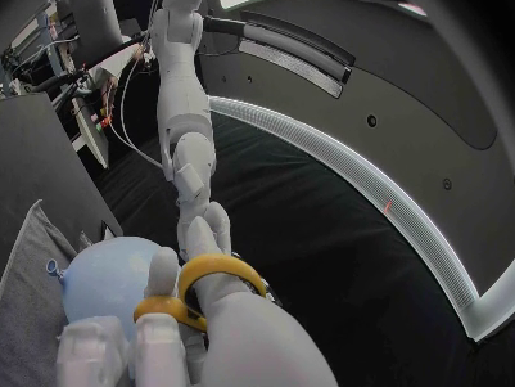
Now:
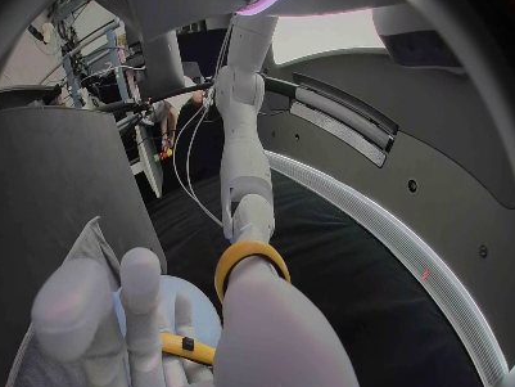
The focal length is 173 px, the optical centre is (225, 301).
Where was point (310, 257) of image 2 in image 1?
[270, 198]
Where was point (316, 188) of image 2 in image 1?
[272, 129]
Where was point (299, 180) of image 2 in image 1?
[254, 123]
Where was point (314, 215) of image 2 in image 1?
[271, 156]
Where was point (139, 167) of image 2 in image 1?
[81, 142]
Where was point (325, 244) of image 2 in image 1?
[285, 184]
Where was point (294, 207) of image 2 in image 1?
[251, 151]
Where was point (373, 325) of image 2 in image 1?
[339, 256]
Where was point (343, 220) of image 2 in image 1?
[301, 158]
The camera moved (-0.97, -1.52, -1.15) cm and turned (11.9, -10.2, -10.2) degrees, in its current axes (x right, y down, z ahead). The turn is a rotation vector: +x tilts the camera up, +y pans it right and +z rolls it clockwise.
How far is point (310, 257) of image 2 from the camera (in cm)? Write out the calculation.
Same point in image 1: (270, 198)
Lens distortion: too large to triangulate
Depth ≈ 119.0 cm
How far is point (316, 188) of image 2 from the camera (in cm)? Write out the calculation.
Same point in image 1: (272, 129)
Lens distortion: too large to triangulate
Depth ≈ 166.6 cm
